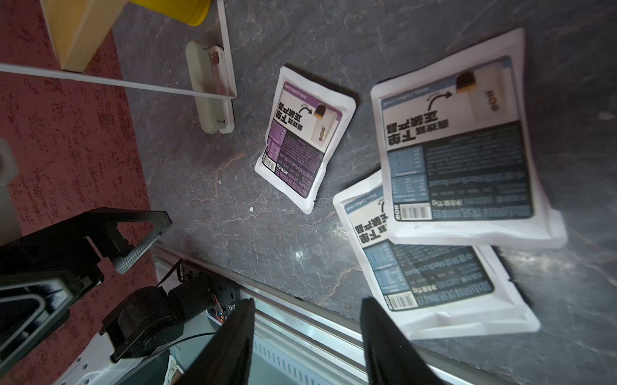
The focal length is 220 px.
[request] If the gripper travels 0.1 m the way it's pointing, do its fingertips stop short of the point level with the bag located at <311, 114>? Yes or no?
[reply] Yes.
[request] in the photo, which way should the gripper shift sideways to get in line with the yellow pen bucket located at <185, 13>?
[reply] left
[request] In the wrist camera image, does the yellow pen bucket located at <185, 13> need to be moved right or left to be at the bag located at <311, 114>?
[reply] right
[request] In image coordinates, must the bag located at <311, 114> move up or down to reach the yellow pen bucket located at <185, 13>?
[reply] up
